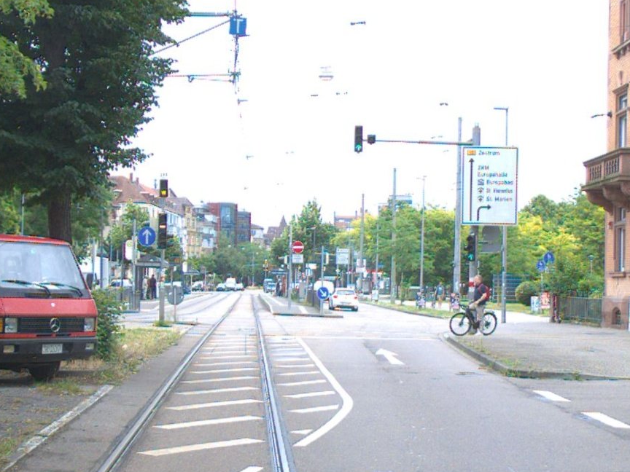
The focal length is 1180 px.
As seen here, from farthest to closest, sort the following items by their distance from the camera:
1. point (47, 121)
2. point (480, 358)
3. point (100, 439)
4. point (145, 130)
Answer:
point (480, 358), point (145, 130), point (47, 121), point (100, 439)

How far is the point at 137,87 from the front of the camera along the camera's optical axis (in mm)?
18266

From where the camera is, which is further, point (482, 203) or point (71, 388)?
point (482, 203)

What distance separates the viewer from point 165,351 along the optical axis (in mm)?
24810

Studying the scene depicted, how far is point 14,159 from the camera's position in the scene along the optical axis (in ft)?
59.6

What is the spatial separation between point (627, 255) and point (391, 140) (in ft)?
29.4

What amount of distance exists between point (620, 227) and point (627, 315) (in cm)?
334

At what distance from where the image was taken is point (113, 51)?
19.2m

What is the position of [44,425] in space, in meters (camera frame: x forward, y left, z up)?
(11.85, 2.72, -1.82)

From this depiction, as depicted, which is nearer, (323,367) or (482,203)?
(323,367)

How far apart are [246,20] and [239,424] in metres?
10.1

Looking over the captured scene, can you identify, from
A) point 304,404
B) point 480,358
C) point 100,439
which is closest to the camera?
point 100,439

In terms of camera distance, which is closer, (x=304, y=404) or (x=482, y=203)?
(x=304, y=404)

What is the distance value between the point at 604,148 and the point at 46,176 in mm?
28548

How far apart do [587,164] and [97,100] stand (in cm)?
2617

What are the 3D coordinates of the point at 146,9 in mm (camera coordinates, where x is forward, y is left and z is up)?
(18262, 2588, 3317)

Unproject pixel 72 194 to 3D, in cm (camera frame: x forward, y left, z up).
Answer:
(1813, 370, 61)

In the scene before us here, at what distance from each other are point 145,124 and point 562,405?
7733 mm

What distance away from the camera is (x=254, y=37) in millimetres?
21110

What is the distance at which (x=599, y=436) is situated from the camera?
11933mm

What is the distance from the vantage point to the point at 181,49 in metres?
22.5

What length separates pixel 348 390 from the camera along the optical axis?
16419 millimetres

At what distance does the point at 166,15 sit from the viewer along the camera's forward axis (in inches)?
850
